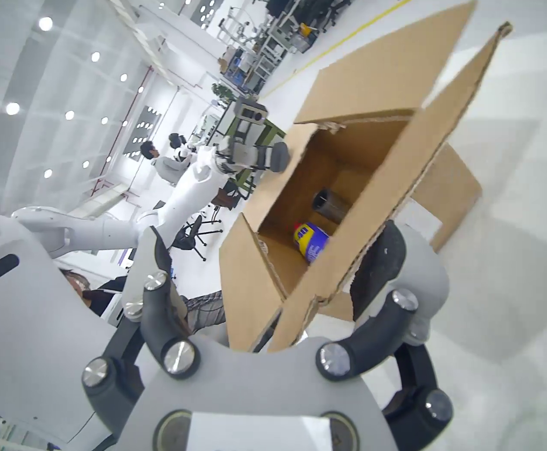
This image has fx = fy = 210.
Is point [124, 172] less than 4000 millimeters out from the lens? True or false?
false
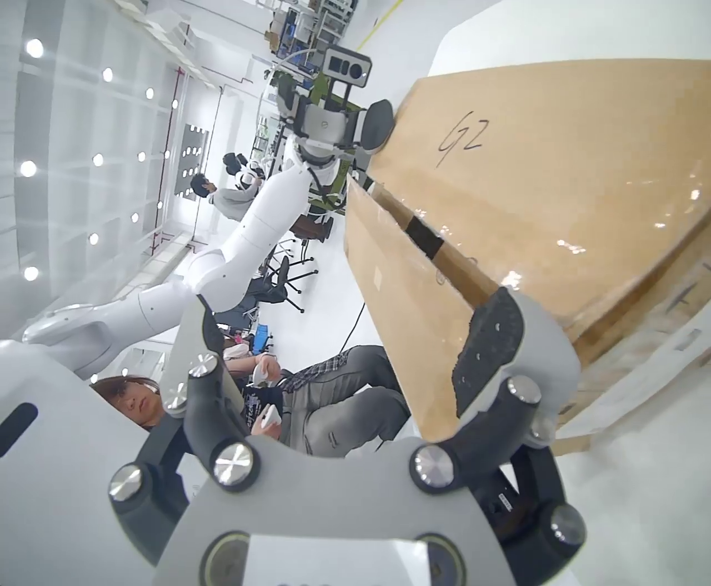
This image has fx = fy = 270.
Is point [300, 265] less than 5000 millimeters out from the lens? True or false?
true
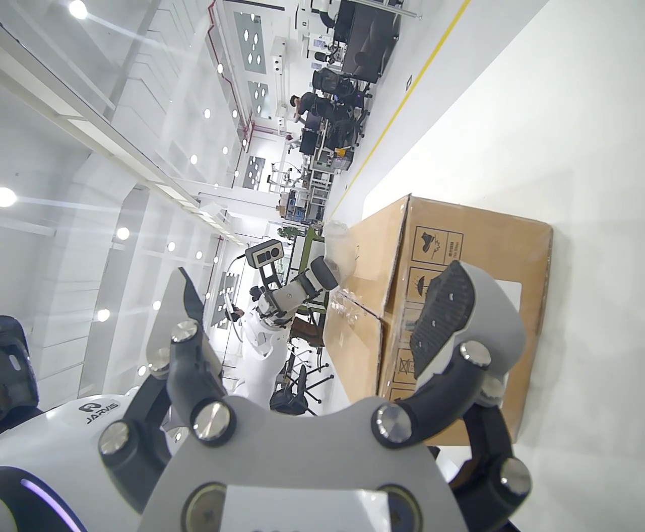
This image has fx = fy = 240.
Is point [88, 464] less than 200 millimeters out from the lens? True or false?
false
